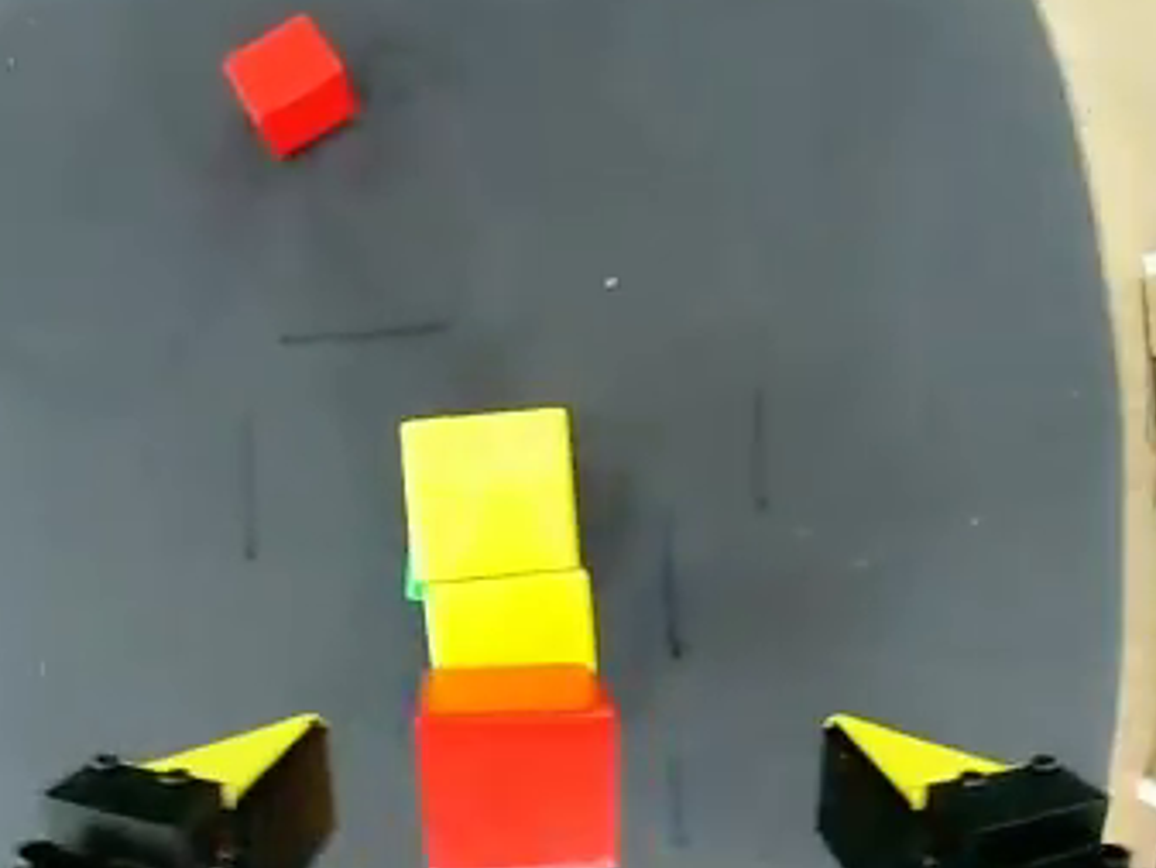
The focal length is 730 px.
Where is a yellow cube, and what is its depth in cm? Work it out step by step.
Location: (492, 619)
Edges: (427, 619), (591, 619)
Span in the image = 591 − 427 = 164 px
Real span ≈ 3.1 cm
Distance = focal length × real span ÷ span in the image = 730 × 3.1 ÷ 164 = 13.8 cm
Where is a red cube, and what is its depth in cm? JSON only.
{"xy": [293, 87], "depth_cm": 18.4}
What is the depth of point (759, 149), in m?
0.237
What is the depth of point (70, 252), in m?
0.198
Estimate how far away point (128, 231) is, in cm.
20.2
